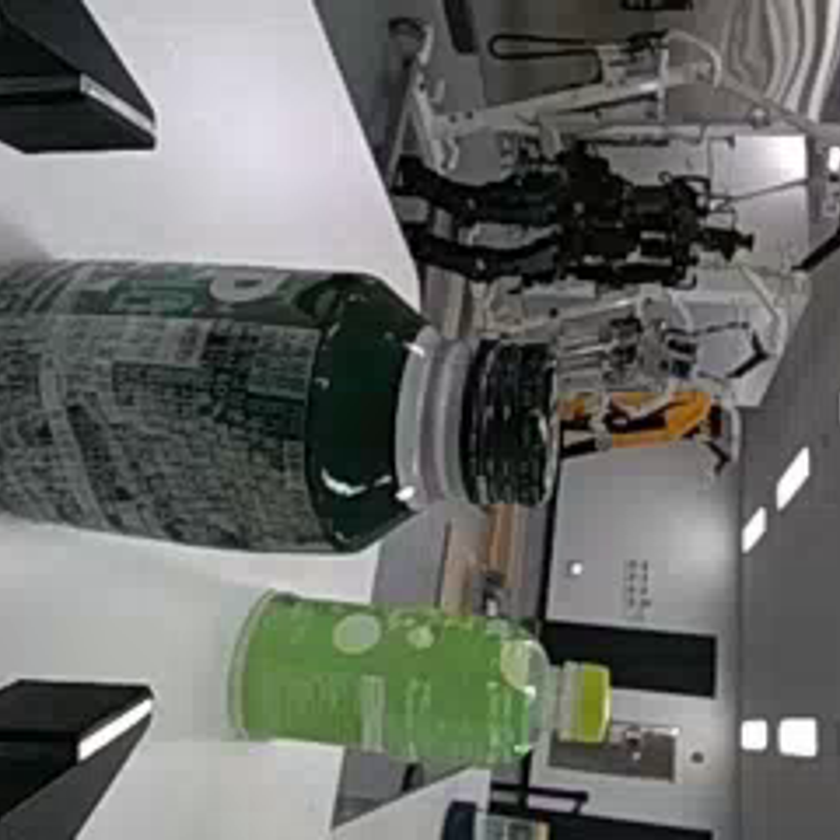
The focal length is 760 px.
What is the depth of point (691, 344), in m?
3.673
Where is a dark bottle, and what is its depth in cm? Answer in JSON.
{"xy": [148, 404], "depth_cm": 15.7}
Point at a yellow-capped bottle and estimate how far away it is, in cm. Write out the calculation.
Position in the image: (386, 680)
Edges: (236, 665), (605, 704)
Apparent size = √((605 − 236)² + (704 − 665)²) = 371 px
Actual size ≈ 14.8 cm
Distance from the camera = focal length × actual size ÷ apparent size = 760 × 14.8 ÷ 371 = 30.3 cm
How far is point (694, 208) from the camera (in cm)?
255.1
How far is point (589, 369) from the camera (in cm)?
402.7
